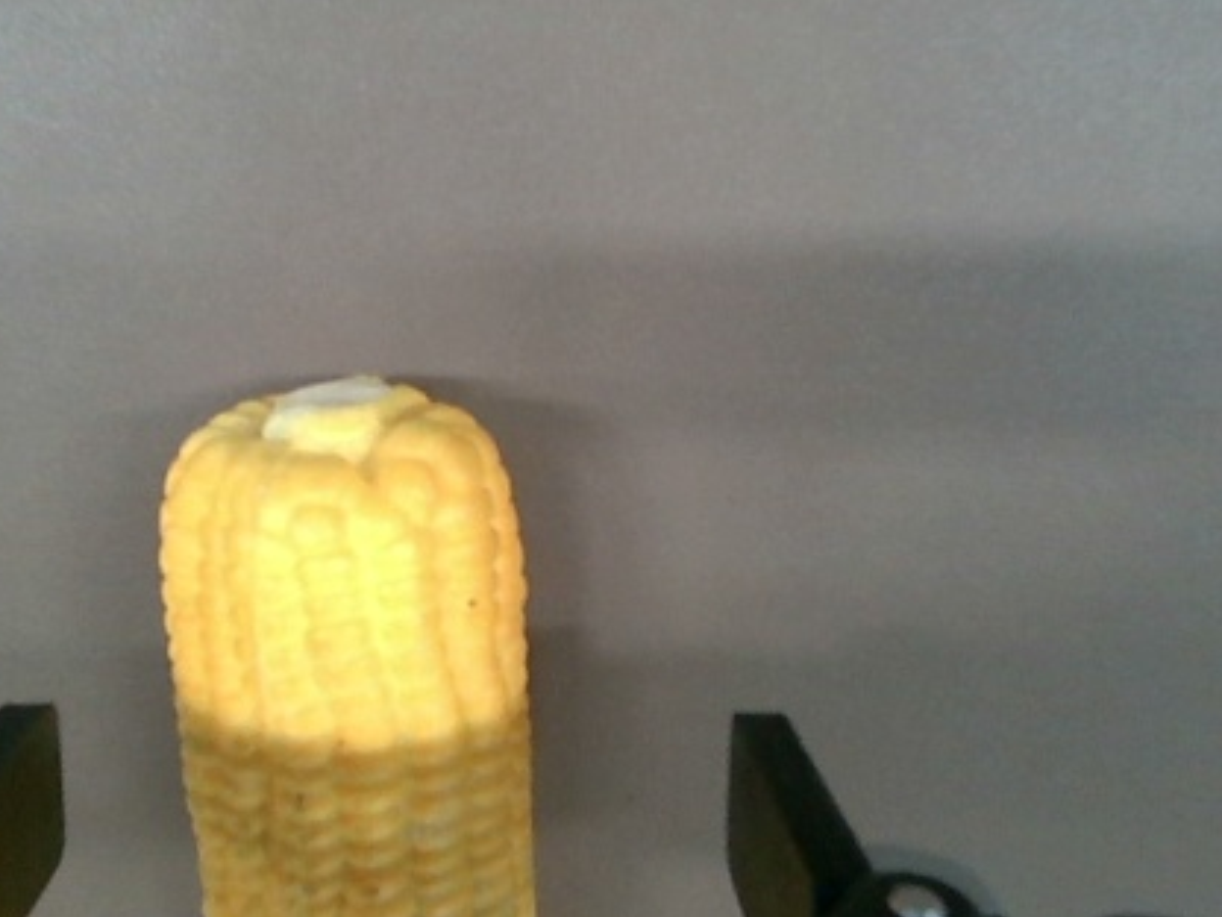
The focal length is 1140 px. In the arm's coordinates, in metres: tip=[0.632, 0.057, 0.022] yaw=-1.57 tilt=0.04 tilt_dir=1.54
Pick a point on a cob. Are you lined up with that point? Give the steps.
Cob: pixel (348, 703)
Spot straight below the gripper: (405, 738)
Gap right in the picture ≈ -0.005 m
Gap up in the picture ≈ 0.015 m
Picture right, in the arm's axes = (cos(yaw), sin(yaw)) = (cos(-1.57), sin(-1.57)) = (0.001, -1.000)
Picture up, in the arm's axes = (-sin(yaw), cos(yaw)) = (1.000, 0.001)
Move = gap right × picture right + gap up × picture up = -0.005 × (0.001, -1.000) + 0.015 × (1.000, 0.001) = (0.015, 0.005) m
Target = tip + move = (0.632, 0.057) + (0.015, 0.005) = (0.647, 0.062) m
Distance to move = √(0.015² + 0.005²) = 0.016 m
Lined up (within 0.02 m)? 0.016 < 0.02, so yes
